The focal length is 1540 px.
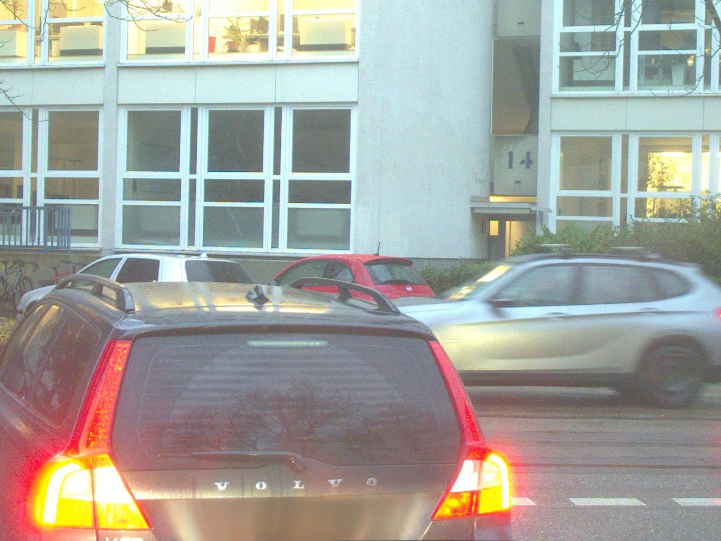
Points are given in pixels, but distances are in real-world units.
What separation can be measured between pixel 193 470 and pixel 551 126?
30770 millimetres

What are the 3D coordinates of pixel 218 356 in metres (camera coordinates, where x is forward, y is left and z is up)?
(5.09, 0.47, -0.28)

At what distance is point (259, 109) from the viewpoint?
99.4ft

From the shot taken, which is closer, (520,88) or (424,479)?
(424,479)

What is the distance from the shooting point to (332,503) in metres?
5.06

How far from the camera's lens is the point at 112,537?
16.3 ft

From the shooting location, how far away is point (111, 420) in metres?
5.01

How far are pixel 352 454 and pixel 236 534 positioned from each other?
450mm

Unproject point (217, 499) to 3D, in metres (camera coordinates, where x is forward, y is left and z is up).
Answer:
(4.95, 0.46, -0.73)

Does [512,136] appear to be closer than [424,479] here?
No

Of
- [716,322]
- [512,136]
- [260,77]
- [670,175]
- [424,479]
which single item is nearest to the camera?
[424,479]

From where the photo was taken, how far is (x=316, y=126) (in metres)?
36.8

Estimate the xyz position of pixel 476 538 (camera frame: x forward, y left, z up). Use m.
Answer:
(5.31, -0.40, -0.91)

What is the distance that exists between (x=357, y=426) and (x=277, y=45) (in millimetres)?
26898

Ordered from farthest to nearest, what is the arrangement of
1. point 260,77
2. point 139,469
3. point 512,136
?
point 512,136 → point 260,77 → point 139,469

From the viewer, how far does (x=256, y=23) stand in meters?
35.4

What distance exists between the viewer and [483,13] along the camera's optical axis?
3467 cm

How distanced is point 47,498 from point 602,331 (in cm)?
1081

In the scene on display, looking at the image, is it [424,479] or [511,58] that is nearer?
[424,479]

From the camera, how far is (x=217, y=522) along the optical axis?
16.3ft

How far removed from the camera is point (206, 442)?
198 inches

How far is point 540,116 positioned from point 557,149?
516 cm

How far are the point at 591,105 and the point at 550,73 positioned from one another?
5.38 m
